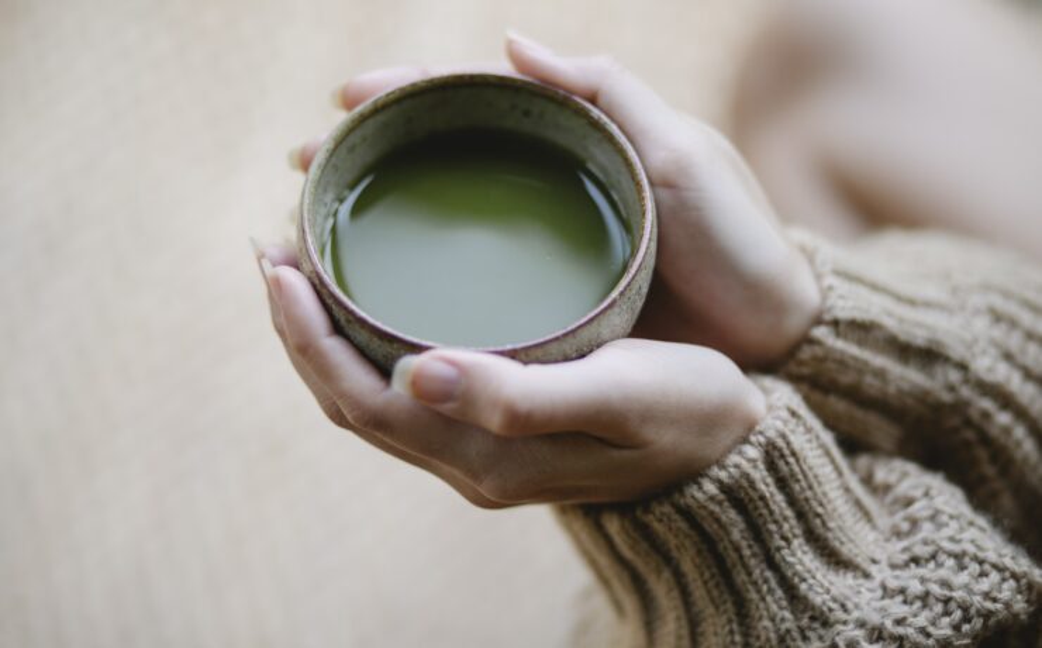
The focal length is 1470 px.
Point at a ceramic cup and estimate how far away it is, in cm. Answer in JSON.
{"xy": [497, 114], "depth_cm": 50.3}
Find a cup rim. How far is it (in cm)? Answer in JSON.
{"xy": [479, 81], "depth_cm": 48.9}
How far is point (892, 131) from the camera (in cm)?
63.2
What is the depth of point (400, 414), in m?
0.452
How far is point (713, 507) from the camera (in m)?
0.496
